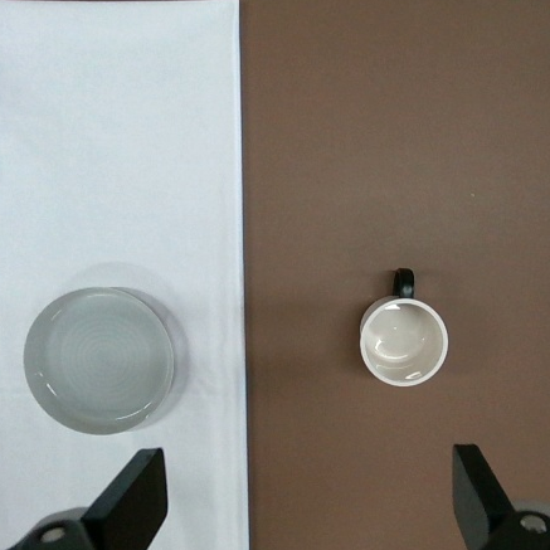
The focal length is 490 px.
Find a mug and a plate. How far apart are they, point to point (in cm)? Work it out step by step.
Mug: pixel (404, 335), depth ≈ 59.7 cm
Plate: pixel (100, 350), depth ≈ 60.3 cm
Difference across the image ≈ 37.8 cm
Depth difference = 60.3 − 59.7 = 0.6 cm
Straight-line distance = √(difference across the image² + depth difference²) = √(37.8² + 0.6²) = 37.8 cm
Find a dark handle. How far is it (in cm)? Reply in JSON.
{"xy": [404, 276], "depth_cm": 56.8}
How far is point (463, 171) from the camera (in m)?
0.59
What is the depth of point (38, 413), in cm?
61.3
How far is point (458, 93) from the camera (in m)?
0.58
